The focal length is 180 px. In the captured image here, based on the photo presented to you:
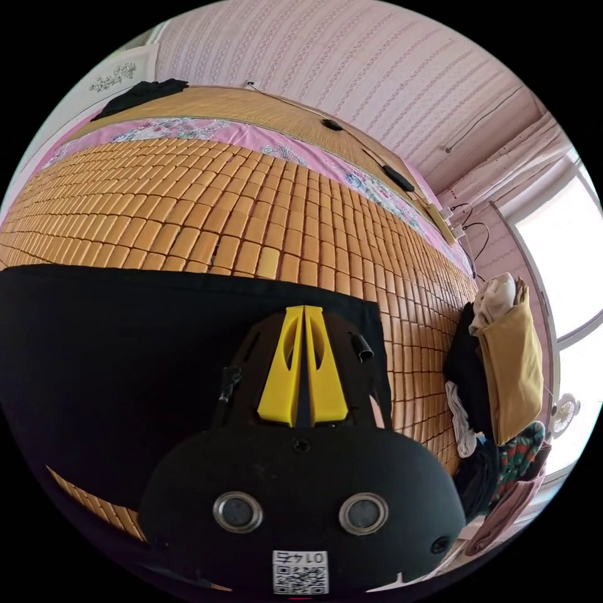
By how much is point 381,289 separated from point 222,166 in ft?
1.078

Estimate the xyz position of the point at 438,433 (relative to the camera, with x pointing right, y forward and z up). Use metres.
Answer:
(0.248, 0.212, -0.231)

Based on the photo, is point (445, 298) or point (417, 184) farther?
point (417, 184)

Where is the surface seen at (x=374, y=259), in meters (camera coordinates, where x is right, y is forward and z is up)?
(0.120, 0.273, 0.081)

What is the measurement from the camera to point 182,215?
167mm

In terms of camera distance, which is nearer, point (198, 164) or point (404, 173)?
point (198, 164)

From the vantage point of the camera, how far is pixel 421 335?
26.2 centimetres

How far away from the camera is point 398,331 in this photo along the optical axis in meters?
0.239

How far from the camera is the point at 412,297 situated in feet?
0.934

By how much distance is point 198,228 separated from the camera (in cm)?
17.1

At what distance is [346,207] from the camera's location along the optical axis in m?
0.297

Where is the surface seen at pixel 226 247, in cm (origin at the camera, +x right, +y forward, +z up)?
(-8.4, 17.8, 6.6)

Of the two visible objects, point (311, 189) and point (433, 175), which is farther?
point (433, 175)

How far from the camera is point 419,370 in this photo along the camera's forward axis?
234 mm

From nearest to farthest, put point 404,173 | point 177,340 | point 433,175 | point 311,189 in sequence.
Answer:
point 177,340, point 311,189, point 404,173, point 433,175

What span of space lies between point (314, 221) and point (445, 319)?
0.350 meters

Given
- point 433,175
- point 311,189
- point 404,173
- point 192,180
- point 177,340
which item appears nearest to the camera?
point 177,340

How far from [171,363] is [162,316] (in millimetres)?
42

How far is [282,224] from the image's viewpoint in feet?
0.719

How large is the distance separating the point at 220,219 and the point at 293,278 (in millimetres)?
118

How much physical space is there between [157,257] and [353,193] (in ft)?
1.255

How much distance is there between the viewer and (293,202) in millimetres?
244

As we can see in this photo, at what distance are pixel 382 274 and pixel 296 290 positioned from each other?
16.2 centimetres
